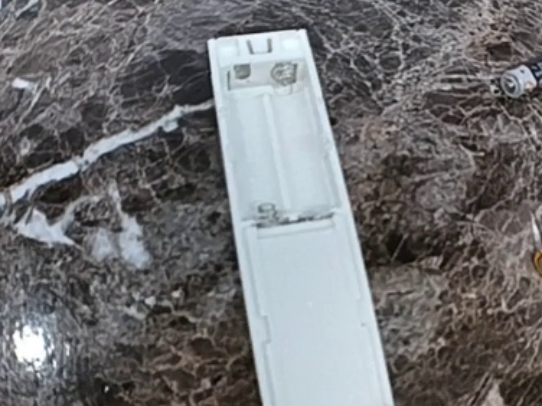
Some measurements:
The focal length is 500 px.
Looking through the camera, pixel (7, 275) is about 0.132 m away.
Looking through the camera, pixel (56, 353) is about 0.125 m away.
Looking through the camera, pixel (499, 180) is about 0.149 m away.
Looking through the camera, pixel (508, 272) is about 0.138 m away.
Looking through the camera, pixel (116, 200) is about 0.141 m away.
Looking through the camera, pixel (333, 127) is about 0.153 m away.
